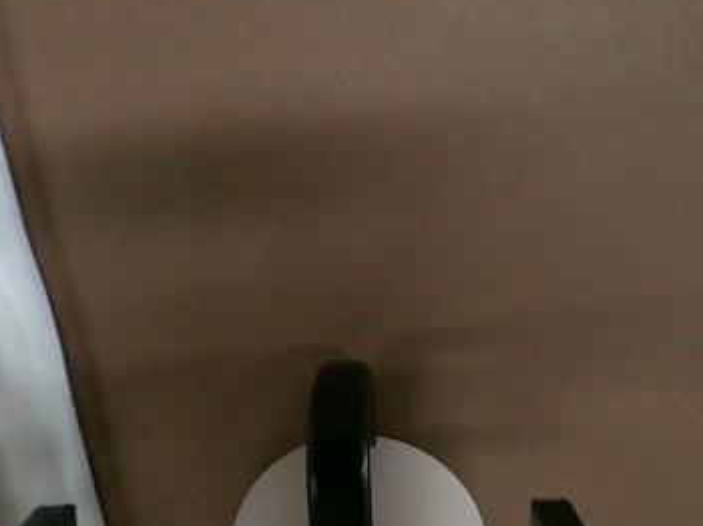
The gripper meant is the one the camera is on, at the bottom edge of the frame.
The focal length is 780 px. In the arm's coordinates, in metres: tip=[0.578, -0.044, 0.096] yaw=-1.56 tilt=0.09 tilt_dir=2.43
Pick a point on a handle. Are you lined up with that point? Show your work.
Handle: pixel (340, 432)
Going straight down, the gripper lands at: (319, 448)
Error right in the image ≈ 0.006 m
Error up in the image ≈ 0.003 m
Image right, in the arm's axes = (cos(yaw), sin(yaw)) = (cos(-1.56), sin(-1.56)) = (0.011, -1.000)
Image up, in the arm's axes = (-sin(yaw), cos(yaw)) = (1.000, 0.011)
Move = error right * image right + error up * image up = 0.006 * (0.011, -1.000) + 0.003 * (1.000, 0.011) = (0.003, -0.006) m
New position = tip + move = (0.578, -0.044) + (0.003, -0.006) = (0.581, -0.050) m
Length of the move = sqrt(0.003^2 + (-0.006)^2) = 0.007 m
Lined up (within 0.02 m)? 0.007 < 0.02, so yes
